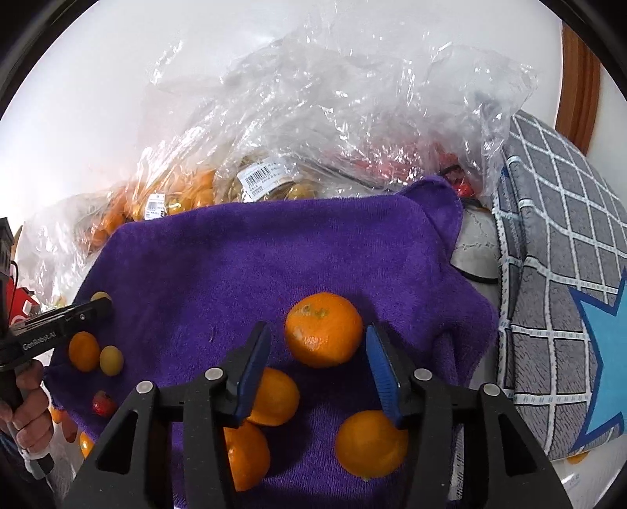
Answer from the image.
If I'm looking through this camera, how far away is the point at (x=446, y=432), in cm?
4.7 cm
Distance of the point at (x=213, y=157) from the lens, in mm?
250 mm
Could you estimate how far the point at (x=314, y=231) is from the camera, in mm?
180 mm
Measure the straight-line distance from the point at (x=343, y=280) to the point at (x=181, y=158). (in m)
0.261 m
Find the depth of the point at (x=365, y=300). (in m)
0.147 m
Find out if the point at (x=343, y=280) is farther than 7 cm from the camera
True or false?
true
